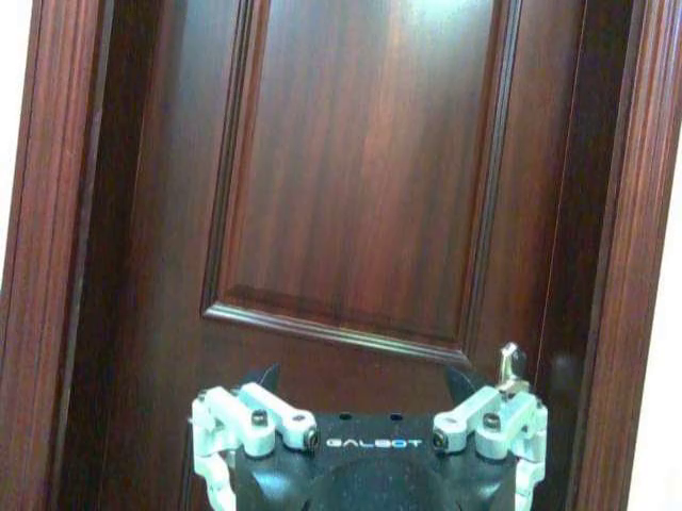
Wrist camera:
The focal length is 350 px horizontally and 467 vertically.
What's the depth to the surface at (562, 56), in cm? About 59.0 cm from the camera.
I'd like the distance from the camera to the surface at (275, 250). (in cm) Approximately 55.7 cm.
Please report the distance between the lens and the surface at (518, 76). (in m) Somewhere near 0.587 m.
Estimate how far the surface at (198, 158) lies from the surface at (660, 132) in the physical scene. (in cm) I get 67.0 cm.
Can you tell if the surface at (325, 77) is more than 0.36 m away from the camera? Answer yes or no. yes
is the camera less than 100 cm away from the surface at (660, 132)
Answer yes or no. yes
